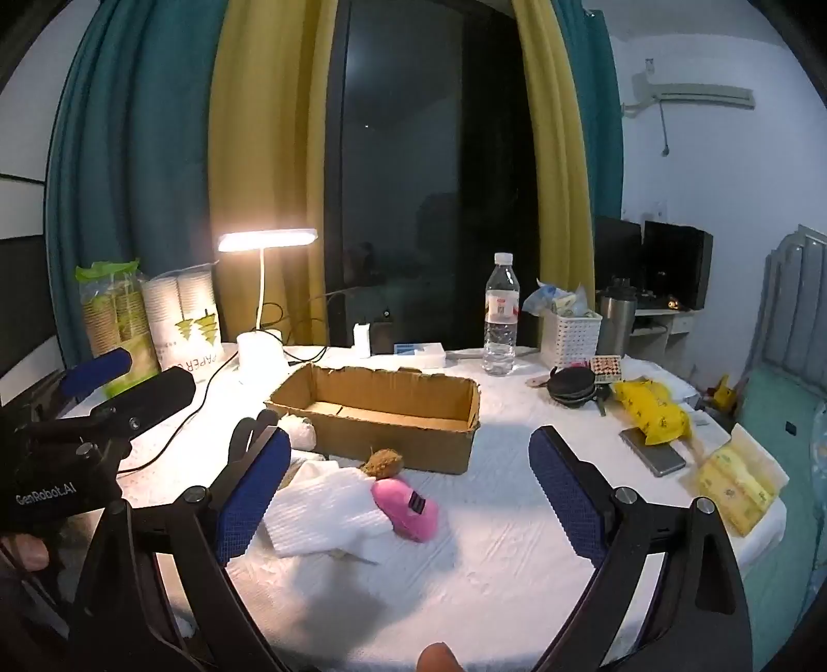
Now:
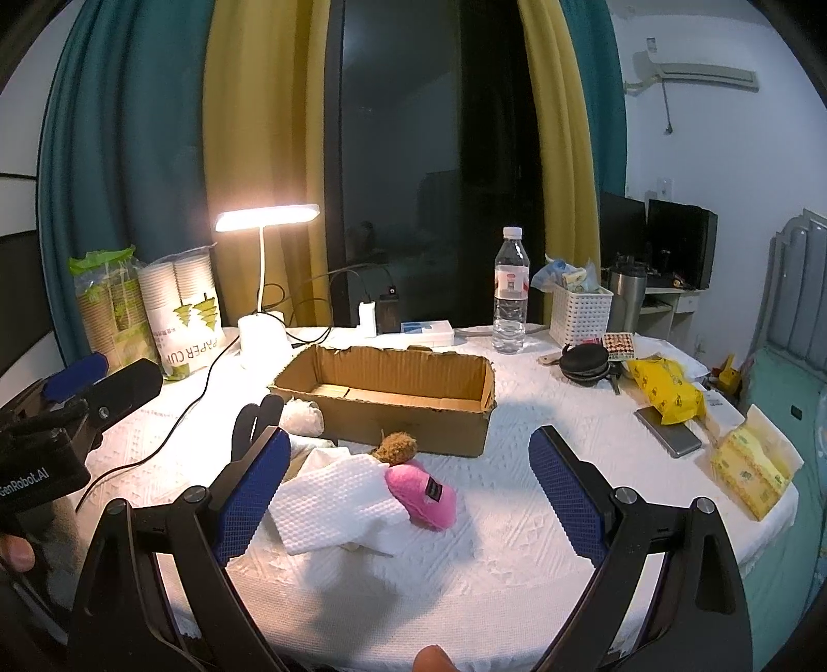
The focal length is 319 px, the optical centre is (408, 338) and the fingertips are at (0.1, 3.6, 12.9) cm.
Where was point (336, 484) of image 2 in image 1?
[325, 494]
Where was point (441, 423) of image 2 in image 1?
[427, 442]
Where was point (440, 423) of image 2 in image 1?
[426, 441]
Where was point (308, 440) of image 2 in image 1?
[300, 453]
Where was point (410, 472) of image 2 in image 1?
[395, 486]
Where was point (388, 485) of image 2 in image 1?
[374, 498]
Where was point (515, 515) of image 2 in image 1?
[495, 529]
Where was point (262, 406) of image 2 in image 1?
[258, 420]
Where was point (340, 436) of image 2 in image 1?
[331, 451]
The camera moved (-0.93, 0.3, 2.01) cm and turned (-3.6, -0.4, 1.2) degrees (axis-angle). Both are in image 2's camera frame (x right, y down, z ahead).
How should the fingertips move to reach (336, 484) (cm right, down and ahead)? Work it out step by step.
In image 1: (325, 494)
Lens distortion: too large to triangulate
Estimated depth ≈ 22.8 cm
Right of the camera ≈ -5.7 cm
Down from the camera ≈ 11.5 cm
Offset = (right, down, depth) - fingertips = (-5.7, 11.5, 22.8) - (0.1, 3.6, 12.9) = (-5.8, 7.9, 9.9) cm
Between the fingers? no
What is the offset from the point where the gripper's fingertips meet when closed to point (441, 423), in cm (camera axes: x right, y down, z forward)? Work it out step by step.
In image 1: (427, 442)
Lens distortion: too large to triangulate
Estimated depth ≈ 31.6 cm
Right of the camera ≈ 3.4 cm
Down from the camera ≈ 8.7 cm
Offset = (right, down, depth) - fingertips = (3.4, 8.7, 31.6) - (0.1, 3.6, 12.9) = (3.3, 5.1, 18.7) cm
Between the fingers? no
